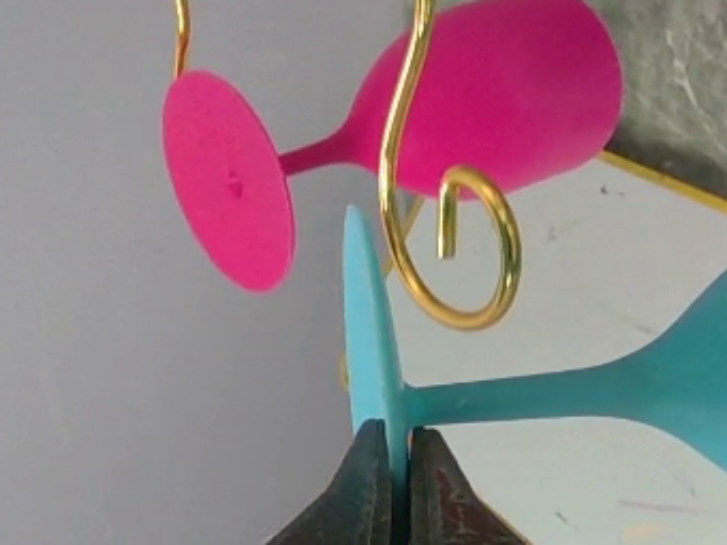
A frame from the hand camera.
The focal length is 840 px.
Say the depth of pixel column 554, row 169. about 34.9 centimeters
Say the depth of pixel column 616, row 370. about 15.6 centimeters
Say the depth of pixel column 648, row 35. about 44.6 centimeters
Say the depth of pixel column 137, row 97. about 53.6 centimeters
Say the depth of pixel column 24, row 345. about 55.6 centimeters
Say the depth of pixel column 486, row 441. about 47.9 centimeters
